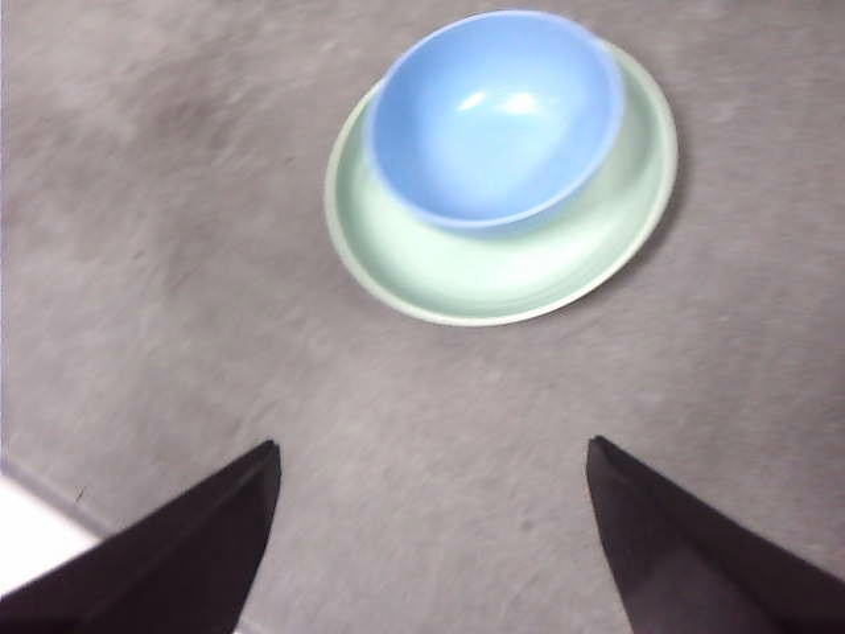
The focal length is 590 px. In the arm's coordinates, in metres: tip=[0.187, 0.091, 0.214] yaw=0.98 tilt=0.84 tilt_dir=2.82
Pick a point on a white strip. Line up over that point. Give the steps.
White strip: pixel (27, 542)
Spot straight below the gripper: (542, 534)
Error right in the picture ≈ -0.303 m
Error up in the picture ≈ -0.002 m
Picture right, in the arm's axes = (cos(yaw), sin(yaw)) = (cos(0.98), sin(0.98)) = (0.557, 0.830)
Picture up, in the arm's axes = (-sin(yaw), cos(yaw)) = (-0.830, 0.557)
Move = error right * picture right + error up * picture up = -0.303 * (0.557, 0.830) + (-0.002) * (-0.830, 0.557) = (-0.167, -0.253) m
Goal = tip + move = (0.187, 0.091) + (-0.167, -0.253) = (0.020, -0.162) m
Distance to move = sqrt((-0.167)^2 + (-0.253)^2) = 0.303 m
Lined up before the move (within 0.02 m)? 0.303 >= 0.02, so no
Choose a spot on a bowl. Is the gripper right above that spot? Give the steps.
Bowl: pixel (495, 111)
Spot straight below the gripper: (542, 534)
Error right in the picture ≈ -0.011 m
Error up in the picture ≈ 0.260 m
Picture right, in the arm's axes = (cos(yaw), sin(yaw)) = (cos(0.98), sin(0.98)) = (0.557, 0.830)
Picture up, in the arm's axes = (-sin(yaw), cos(yaw)) = (-0.830, 0.557)
Move = error right * picture right + error up * picture up = -0.011 * (0.557, 0.830) + 0.260 * (-0.830, 0.557) = (-0.222, 0.136) m
Goal = tip + move = (0.187, 0.091) + (-0.222, 0.136) = (-0.035, 0.227) m
Distance to move = sqrt((-0.222)^2 + 0.136^2) = 0.260 m
Lined up (within 0.02 m)? 0.260 >= 0.02, so no
